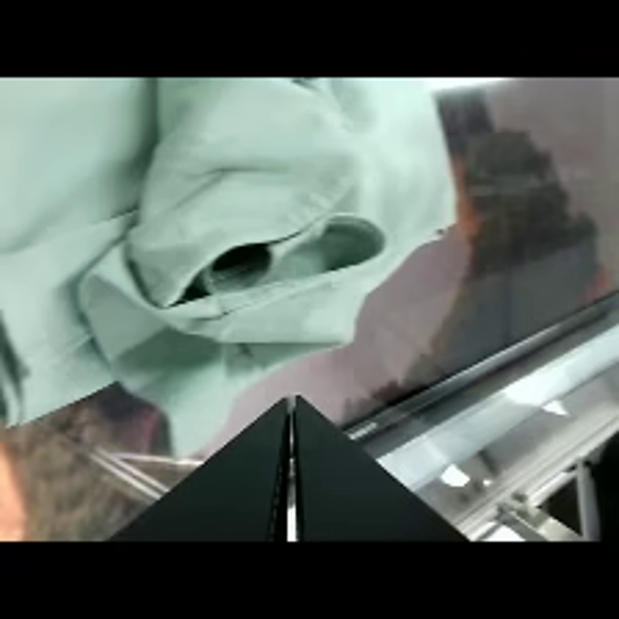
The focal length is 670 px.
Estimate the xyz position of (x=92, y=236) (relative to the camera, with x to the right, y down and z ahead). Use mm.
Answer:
(-102, -44, 347)

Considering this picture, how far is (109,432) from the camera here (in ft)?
1.229

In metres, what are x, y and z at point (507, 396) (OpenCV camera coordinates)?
(0.194, 0.069, 0.590)

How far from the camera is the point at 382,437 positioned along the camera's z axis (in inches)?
20.14

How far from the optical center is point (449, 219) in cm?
51.3

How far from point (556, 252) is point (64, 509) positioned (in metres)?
0.486

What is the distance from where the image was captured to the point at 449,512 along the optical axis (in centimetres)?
56.0

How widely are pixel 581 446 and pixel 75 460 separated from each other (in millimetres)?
494

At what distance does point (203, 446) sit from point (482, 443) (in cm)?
27.4

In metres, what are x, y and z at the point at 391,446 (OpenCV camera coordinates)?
(0.079, 0.098, 0.511)

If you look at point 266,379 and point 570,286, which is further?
point 570,286

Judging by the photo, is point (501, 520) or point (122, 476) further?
point (501, 520)

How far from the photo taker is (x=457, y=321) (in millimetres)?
548

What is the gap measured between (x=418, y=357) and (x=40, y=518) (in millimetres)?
299

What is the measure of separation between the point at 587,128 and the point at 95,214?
19.13 inches

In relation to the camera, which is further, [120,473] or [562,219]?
[562,219]

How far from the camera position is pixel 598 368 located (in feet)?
2.238

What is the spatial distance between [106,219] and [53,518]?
0.542 feet

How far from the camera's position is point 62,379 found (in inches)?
13.68

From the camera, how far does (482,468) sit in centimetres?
58.6

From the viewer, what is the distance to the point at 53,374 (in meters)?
0.345
